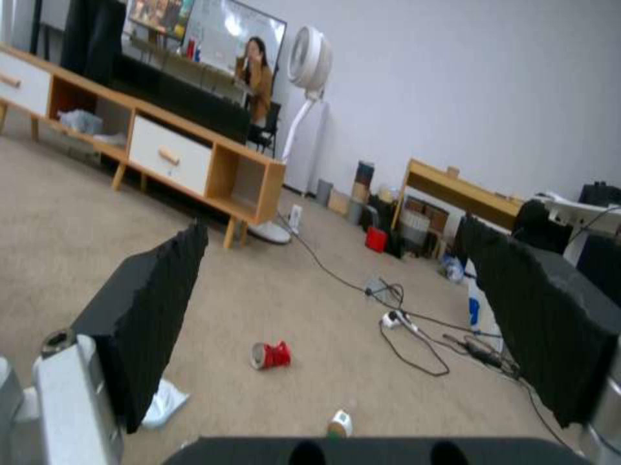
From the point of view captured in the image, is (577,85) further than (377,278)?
Yes

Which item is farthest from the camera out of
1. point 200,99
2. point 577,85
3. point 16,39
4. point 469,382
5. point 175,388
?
point 577,85

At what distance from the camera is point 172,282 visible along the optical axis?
0.097m

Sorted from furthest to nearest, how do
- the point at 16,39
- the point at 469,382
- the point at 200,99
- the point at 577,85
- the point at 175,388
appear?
1. the point at 577,85
2. the point at 16,39
3. the point at 200,99
4. the point at 469,382
5. the point at 175,388

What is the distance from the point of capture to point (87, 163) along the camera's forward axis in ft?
6.309

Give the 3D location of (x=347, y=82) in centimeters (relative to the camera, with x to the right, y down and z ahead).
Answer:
(47.6, -153.8, 427.8)

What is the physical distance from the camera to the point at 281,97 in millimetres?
4312

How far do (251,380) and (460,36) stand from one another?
174.29 inches

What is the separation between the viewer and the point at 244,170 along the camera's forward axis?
5.890ft

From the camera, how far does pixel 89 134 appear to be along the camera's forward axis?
169.6 cm

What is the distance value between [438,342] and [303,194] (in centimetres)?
298.1

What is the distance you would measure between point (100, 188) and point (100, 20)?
1.181m

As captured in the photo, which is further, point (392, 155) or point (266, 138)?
point (392, 155)

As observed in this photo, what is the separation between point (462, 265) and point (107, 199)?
10.002 ft

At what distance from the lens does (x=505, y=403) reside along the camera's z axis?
1277 mm

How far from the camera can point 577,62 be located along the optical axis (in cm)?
396.3

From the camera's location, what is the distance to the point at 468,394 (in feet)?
4.010

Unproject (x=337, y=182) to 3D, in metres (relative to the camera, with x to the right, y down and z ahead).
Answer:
(0.357, -0.533, 4.444)

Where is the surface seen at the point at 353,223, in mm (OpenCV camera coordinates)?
(490, -81, 3783)

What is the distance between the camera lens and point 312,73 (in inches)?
71.43

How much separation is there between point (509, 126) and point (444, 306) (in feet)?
9.644

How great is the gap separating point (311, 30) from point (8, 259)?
1561 mm
